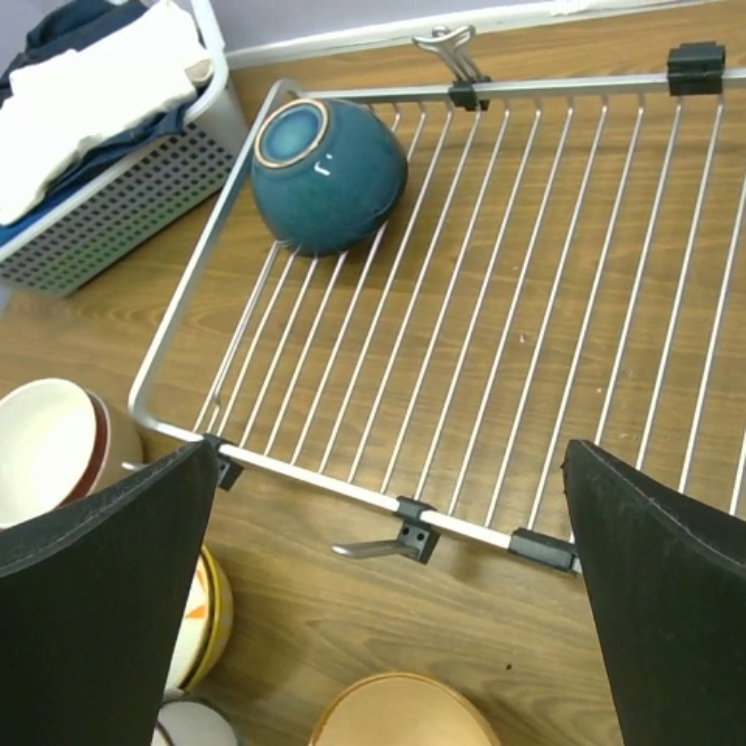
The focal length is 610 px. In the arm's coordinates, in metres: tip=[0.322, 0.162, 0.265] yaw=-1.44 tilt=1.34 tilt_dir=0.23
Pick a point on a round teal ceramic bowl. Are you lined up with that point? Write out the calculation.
Round teal ceramic bowl: pixel (330, 167)
Going straight down, the gripper lands at: (538, 558)
Gap right in the image ≈ -0.109 m
Gap up in the image ≈ 0.262 m
Image right, in the arm's axes = (cos(yaw), sin(yaw)) = (cos(-1.44), sin(-1.44)) = (0.130, -0.991)
Image up, in the arm's axes = (-sin(yaw), cos(yaw)) = (0.991, 0.130)
Move = gap right * image right + gap up * image up = -0.109 * (0.130, -0.991) + 0.262 * (0.991, 0.130) = (0.245, 0.142) m
Target = tip + move = (0.322, 0.162) + (0.245, 0.142) = (0.567, 0.304) m
Length of the move = sqrt(0.245^2 + 0.142^2) = 0.283 m
Lined up (within 0.02 m)? 0.283 >= 0.02, so no
